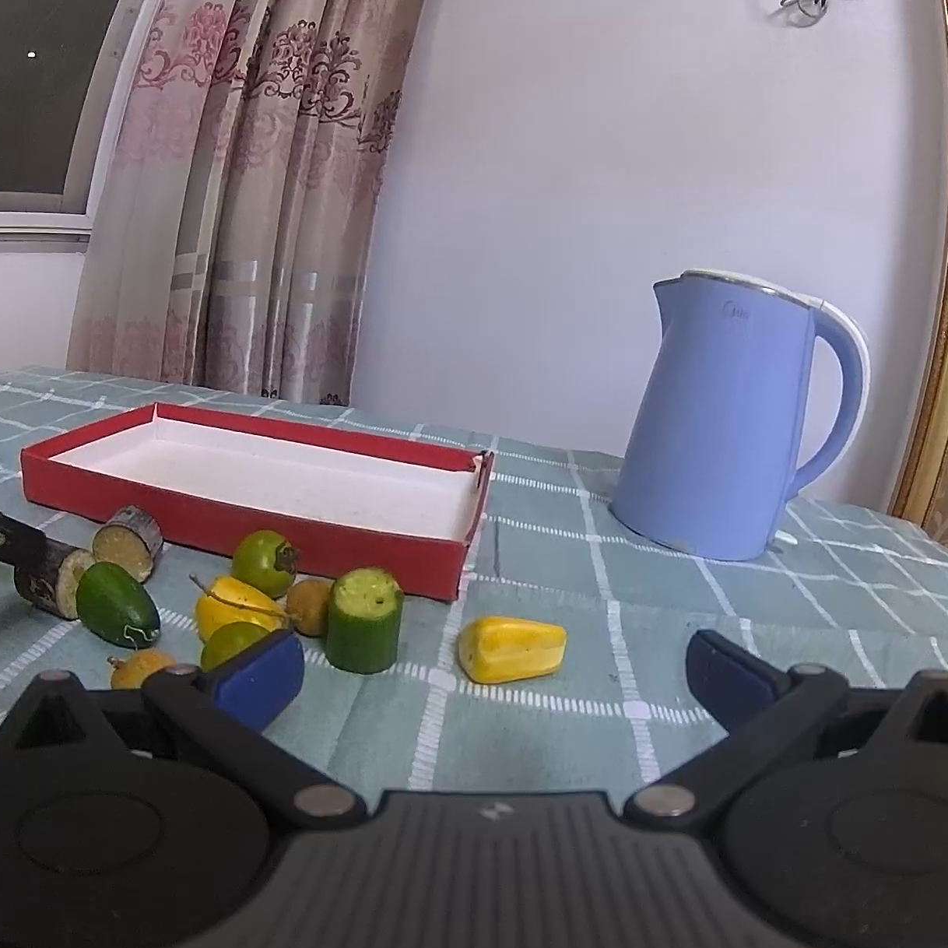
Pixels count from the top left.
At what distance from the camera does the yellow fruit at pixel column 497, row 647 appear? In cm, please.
24.7 cm
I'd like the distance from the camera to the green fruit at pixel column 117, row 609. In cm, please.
20.6 cm
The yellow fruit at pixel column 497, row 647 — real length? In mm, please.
50 mm
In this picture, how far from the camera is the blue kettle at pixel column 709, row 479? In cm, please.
44.3 cm
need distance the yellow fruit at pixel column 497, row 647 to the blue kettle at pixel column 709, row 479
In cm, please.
27.2 cm
